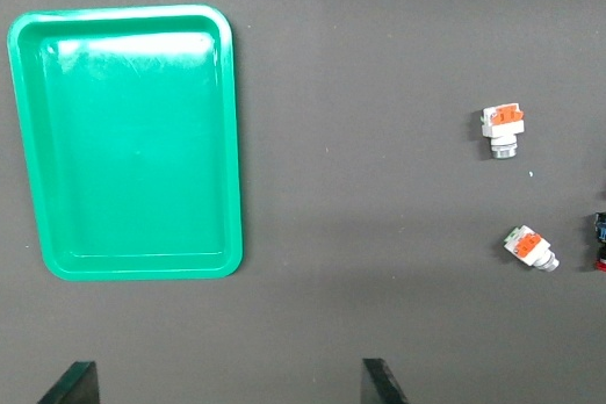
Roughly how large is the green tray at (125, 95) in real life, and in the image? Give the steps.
True span ≈ 33.2 cm
Edge pixels: (118, 8), (131, 279)
Span in the image = sqrt((131 - 118)^2 + (279 - 8)^2) = 271 px
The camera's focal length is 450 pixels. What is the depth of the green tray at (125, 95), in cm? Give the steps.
Distance = focal length * true span / span in the image = 450 * 33.2 / 271 = 55.1 cm
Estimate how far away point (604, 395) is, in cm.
64.9
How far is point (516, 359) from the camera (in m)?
0.64
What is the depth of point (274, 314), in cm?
63.1
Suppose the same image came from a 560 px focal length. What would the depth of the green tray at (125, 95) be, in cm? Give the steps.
Distance = focal length * true span / span in the image = 560 * 33.2 / 271 = 68.6 cm
